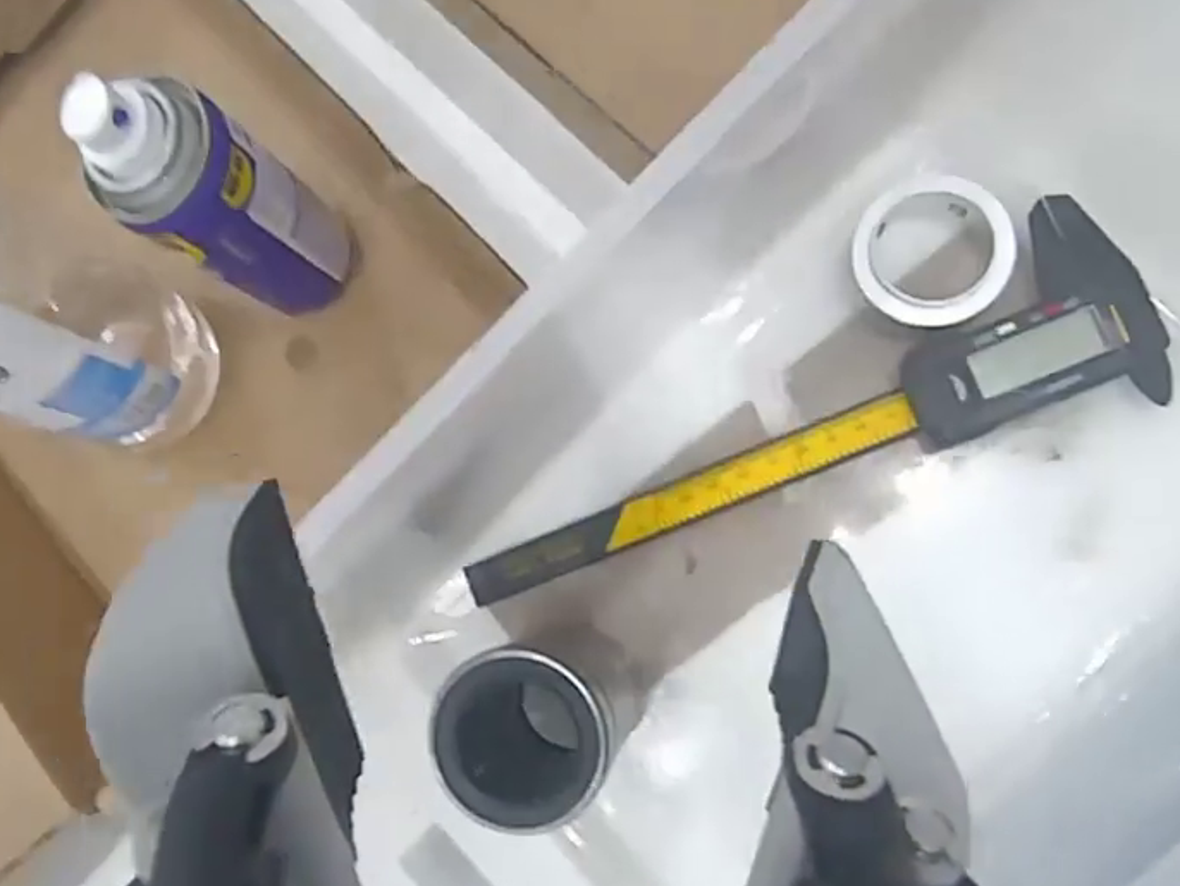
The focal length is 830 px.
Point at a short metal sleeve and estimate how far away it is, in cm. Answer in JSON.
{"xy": [525, 742], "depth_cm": 24.4}
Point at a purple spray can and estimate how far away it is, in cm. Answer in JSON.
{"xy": [214, 196], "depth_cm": 23.5}
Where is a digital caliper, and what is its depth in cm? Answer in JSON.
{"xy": [829, 437], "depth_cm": 26.6}
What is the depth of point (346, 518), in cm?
21.1
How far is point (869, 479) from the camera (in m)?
0.272
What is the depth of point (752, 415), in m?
0.281
